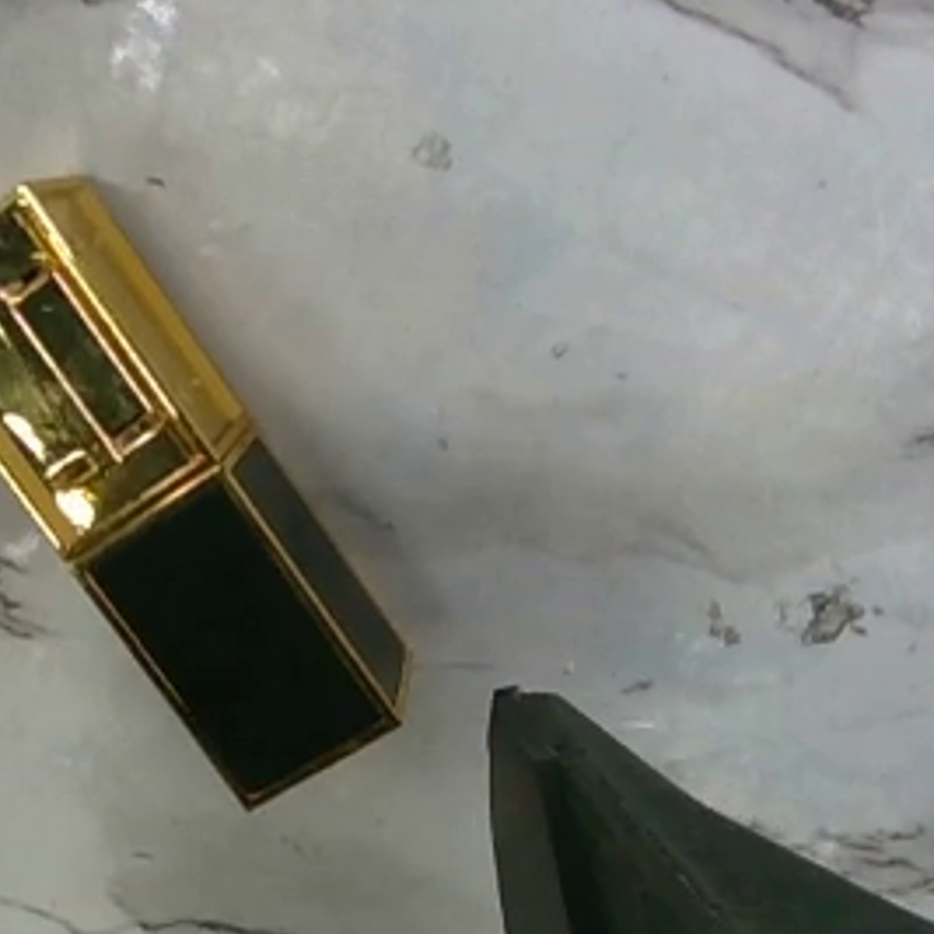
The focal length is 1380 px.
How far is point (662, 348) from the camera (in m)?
0.165
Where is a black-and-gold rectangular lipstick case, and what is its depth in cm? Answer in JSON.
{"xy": [43, 327], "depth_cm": 15.3}
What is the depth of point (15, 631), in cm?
18.8
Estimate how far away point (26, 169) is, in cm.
17.0
